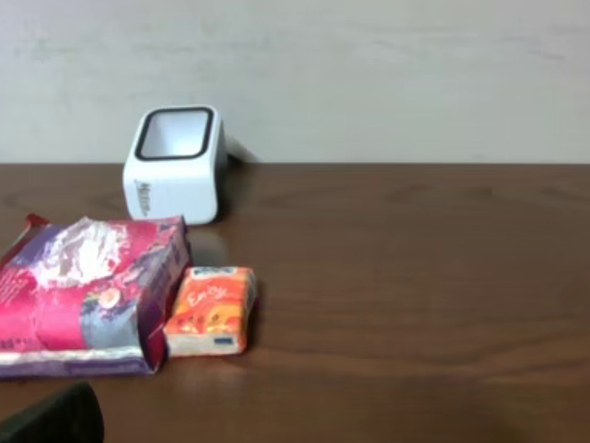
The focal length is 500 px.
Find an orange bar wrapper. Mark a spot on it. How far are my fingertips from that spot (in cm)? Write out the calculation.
Where the fingertips would meet: at (339, 422), depth ≈ 9.5 cm
Orange bar wrapper: at (216, 295), depth ≈ 34.4 cm
Ahead = object depth - fingertip depth = 34.4 - 9.5 = 24.9 cm
Right of the fingertips ≈ -8.5 cm
Down from the fingertips ≈ 0.3 cm
Distance = sqrt(ahead^2 + right^2 + down^2) = sqrt(24.9^2 + (-8.5)^2 + 0.3^2) = 26.3 cm
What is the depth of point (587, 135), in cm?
57.0
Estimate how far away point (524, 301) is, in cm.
37.7
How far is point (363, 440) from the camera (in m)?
0.279
